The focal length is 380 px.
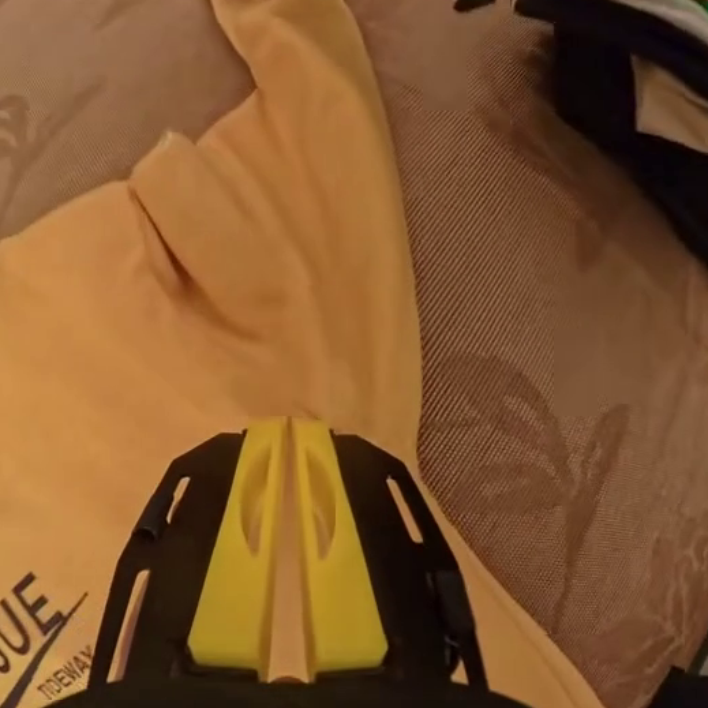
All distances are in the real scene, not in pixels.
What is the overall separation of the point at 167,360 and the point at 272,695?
16.9 centimetres

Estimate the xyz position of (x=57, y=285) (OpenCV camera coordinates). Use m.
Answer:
(-0.163, -0.046, 0.174)

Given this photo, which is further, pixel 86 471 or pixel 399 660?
pixel 86 471

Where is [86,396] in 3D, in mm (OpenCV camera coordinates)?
(-137, 17, 165)

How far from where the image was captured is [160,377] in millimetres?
175

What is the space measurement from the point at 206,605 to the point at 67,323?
18.4cm

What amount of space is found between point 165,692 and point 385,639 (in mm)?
40

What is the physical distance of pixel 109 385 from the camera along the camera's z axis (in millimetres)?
169

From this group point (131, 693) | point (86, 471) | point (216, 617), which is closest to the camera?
point (131, 693)

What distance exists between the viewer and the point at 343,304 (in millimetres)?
204

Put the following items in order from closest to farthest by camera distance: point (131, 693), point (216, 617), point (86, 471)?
1. point (131, 693)
2. point (216, 617)
3. point (86, 471)

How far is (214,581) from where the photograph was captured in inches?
2.48

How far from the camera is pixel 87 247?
181 mm

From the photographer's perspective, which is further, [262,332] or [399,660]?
[262,332]

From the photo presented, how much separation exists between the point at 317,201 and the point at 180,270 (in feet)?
0.285

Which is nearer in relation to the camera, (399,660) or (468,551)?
(399,660)

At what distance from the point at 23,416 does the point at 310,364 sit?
0.161 meters

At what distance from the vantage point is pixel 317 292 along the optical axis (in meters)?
0.203

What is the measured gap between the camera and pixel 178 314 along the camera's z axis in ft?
0.615

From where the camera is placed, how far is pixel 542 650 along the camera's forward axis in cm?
17.9

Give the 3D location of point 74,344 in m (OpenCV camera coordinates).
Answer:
(-0.148, -0.011, 0.170)

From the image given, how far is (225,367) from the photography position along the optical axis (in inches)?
7.27

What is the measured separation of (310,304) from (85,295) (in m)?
0.125
